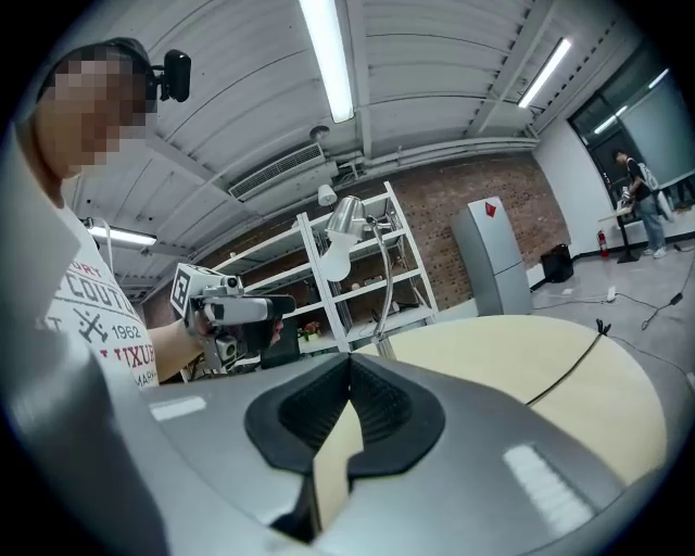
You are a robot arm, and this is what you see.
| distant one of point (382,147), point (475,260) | Point (382,147) |
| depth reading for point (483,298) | 1.74 m |
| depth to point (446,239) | 2.06 m |
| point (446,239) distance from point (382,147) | 1.64 m |
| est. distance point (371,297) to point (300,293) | 1.01 m |
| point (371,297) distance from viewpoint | 2.16 m |
